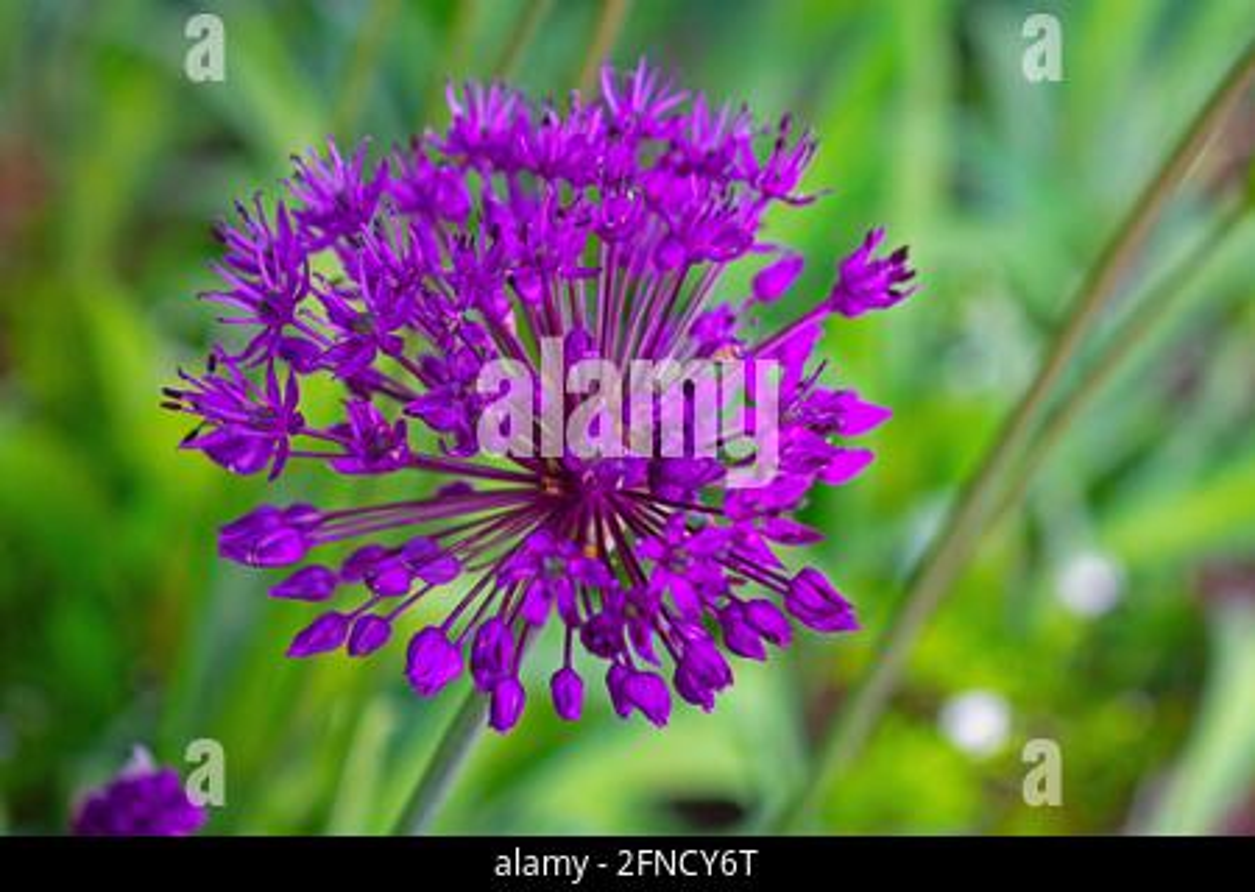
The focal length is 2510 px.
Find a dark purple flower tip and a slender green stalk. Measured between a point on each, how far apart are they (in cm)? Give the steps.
Dark purple flower tip: at (140, 806), depth ≈ 35.8 cm
Slender green stalk: at (442, 767), depth ≈ 33.9 cm
Offset across the image ≈ 4.5 cm
Depth offset = 35.8 - 33.9 = 1.9 cm
Total distance = sqrt(offset across the image^2 + depth offset^2) = sqrt(4.5^2 + 1.9^2) = 4.9 cm
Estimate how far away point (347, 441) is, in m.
0.323
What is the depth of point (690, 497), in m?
0.321
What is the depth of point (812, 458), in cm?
32.2
